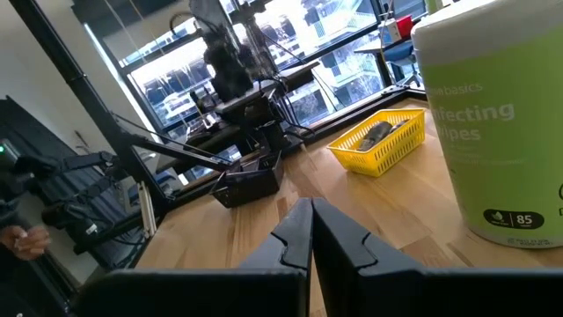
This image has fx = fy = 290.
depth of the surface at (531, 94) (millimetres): 192
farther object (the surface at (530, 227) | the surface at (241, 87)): surface at (241, 87)
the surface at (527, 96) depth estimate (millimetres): 193
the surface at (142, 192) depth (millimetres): 733
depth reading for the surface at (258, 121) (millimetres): 727
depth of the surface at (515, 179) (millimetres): 224
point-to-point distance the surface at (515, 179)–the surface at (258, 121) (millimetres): 576
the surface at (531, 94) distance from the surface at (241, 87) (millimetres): 465
